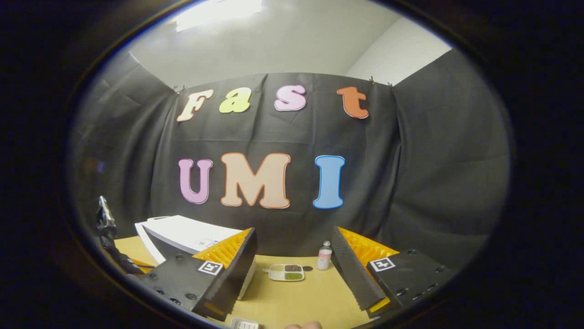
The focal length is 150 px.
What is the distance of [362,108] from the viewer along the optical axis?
0.827 metres

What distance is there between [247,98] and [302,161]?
59.6cm

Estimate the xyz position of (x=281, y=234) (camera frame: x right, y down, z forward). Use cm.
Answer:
(-6.1, 41.2, 72.2)

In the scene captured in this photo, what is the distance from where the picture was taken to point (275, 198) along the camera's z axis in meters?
0.746

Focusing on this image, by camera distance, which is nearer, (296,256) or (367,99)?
(296,256)

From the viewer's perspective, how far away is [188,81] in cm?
118.5

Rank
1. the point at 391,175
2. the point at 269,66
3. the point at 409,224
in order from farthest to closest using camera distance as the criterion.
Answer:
the point at 269,66, the point at 391,175, the point at 409,224

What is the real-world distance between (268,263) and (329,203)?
49.9 cm

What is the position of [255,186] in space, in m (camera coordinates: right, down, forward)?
(-0.197, 0.116, 0.753)

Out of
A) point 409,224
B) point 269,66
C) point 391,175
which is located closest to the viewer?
point 409,224

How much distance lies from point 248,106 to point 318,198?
75.0cm

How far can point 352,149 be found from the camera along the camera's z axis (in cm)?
78.6

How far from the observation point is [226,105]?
830 mm

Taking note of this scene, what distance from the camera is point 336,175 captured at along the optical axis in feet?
2.511

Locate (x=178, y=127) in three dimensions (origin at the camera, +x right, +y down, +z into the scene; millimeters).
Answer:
(-821, -321, 781)

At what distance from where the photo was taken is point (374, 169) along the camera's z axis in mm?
750

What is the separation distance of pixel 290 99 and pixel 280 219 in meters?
0.805

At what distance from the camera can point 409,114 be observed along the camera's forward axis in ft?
2.195

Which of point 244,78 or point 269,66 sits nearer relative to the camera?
point 244,78

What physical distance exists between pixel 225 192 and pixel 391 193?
0.982 m

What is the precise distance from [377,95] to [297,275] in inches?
52.90

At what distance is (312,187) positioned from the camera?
0.757 m

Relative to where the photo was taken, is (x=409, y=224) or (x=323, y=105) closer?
(x=409, y=224)
